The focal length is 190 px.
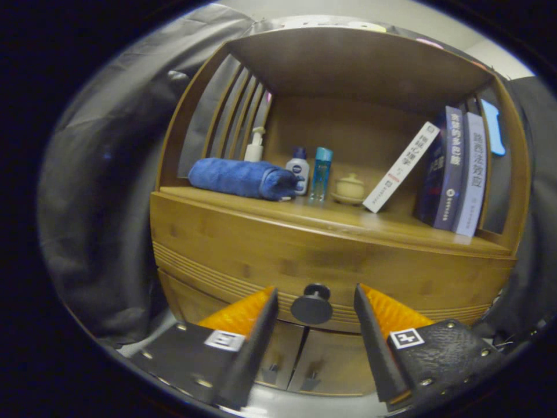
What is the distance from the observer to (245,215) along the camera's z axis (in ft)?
0.660

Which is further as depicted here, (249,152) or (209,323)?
(249,152)

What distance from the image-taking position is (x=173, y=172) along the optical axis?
285mm

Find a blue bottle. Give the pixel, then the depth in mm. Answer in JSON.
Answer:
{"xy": [322, 173], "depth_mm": 434}

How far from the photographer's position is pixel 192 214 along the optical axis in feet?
0.718

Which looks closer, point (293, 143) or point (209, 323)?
point (209, 323)

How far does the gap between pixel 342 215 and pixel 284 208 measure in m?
0.079

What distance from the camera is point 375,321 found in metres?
0.078

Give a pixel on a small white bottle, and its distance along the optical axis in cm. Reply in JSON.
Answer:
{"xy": [298, 168], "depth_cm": 46.0}

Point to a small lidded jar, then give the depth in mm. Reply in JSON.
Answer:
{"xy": [348, 189], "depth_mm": 387}

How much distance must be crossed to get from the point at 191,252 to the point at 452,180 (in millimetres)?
408

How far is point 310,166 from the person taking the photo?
518mm

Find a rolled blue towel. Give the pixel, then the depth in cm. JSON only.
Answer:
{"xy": [242, 178], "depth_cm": 27.5}

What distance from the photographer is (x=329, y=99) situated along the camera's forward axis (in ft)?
1.589

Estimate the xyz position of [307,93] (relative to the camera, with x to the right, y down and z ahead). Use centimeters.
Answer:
(6.5, -41.4, 48.3)

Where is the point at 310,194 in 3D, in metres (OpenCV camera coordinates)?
(0.080, -0.044, 0.480)

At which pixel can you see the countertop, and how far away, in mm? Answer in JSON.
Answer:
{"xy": [315, 217], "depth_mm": 198}

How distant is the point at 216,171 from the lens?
289 millimetres

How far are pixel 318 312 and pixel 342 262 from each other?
65 mm

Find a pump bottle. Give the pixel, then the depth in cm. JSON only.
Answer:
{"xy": [255, 147], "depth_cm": 47.3}

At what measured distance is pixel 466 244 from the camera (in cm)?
13.3

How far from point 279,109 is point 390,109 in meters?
0.346

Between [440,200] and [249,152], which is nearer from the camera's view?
[440,200]
